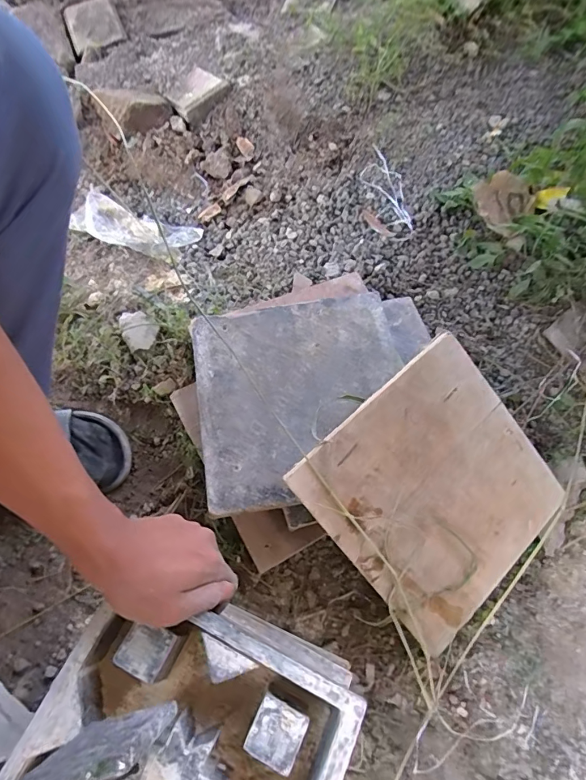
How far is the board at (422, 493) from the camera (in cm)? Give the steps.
Edges: (355, 409), (500, 583)
Physical size ≈ 24.1 cm
Size in the image = sqrt((500 - 355)^2 + (583 - 409)^2) = 226 px
Focal length ≈ 420 px
Depth = focal length * physical size / size in the image = 420 * 24.1 / 226 = 44.8 cm
